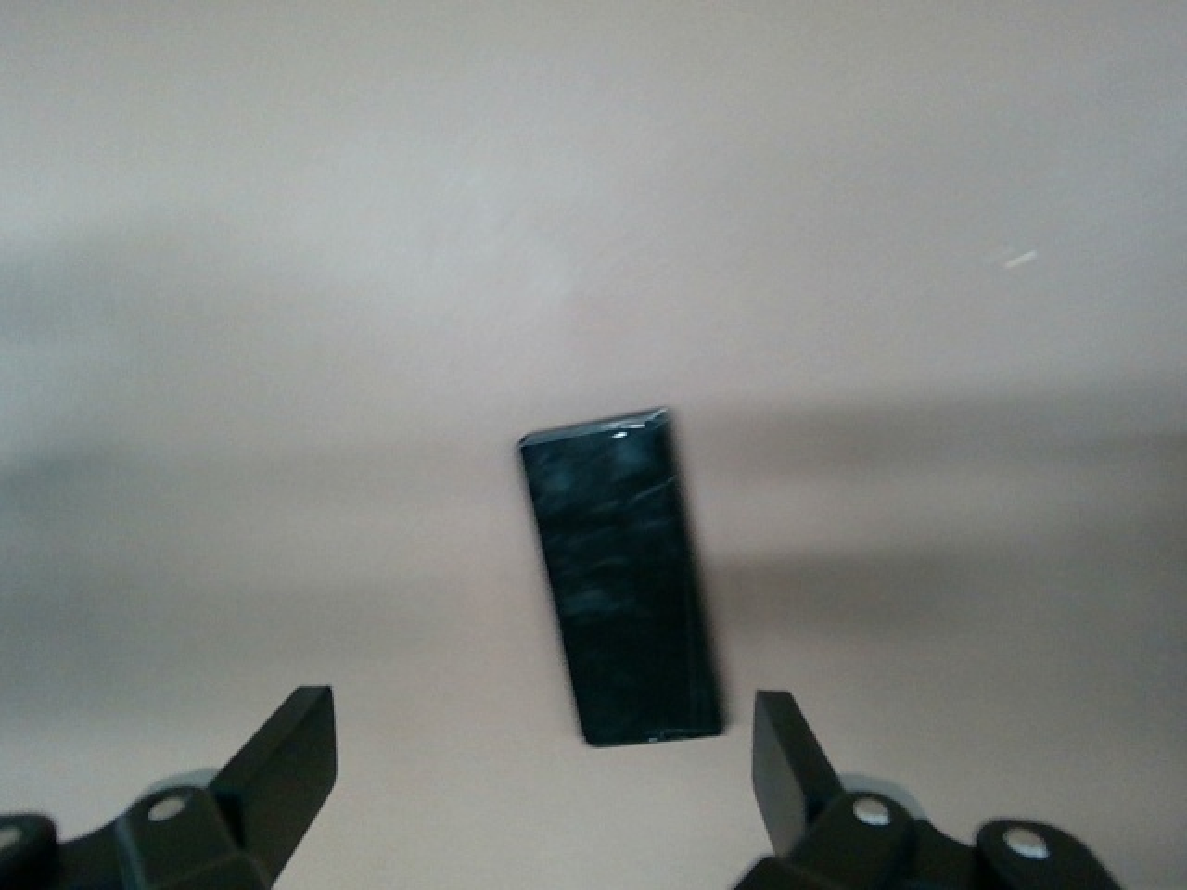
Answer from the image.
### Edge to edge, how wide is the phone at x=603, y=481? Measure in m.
About 0.071 m.

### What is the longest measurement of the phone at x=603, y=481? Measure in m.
About 0.160 m.

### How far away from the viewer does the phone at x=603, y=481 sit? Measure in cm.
About 33.5 cm.

